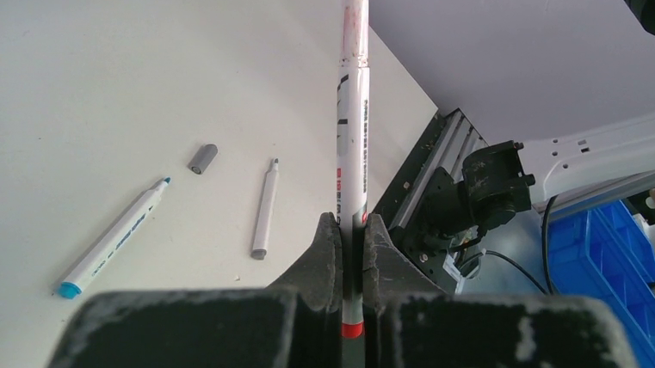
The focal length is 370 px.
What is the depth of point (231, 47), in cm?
43.1
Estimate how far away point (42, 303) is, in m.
0.23
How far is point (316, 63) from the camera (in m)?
0.52
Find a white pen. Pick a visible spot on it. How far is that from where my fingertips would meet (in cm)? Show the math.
Where the fingertips would meet: at (356, 222), depth ≈ 14.9 cm
White pen: at (90, 266), depth ≈ 25.1 cm
Ahead = object depth - fingertip depth = 25.1 - 14.9 = 10.2 cm
Right of the fingertips ≈ -18.3 cm
Down from the fingertips ≈ 4.3 cm
Straight-line distance = sqrt(ahead^2 + right^2 + down^2) = sqrt(10.2^2 + (-18.3)^2 + 4.3^2) = 21.4 cm
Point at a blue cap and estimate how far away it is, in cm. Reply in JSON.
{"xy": [70, 290], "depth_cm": 23.6}
